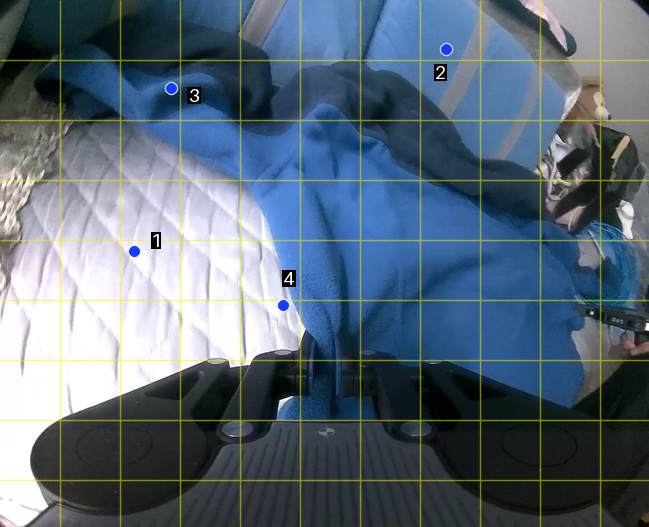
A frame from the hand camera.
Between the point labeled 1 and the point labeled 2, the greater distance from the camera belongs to the point labeled 2.
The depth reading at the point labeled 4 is 21.5 cm.
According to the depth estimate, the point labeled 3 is 22.4 cm from the camera.
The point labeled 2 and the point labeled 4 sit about 54.8 cm from each other.
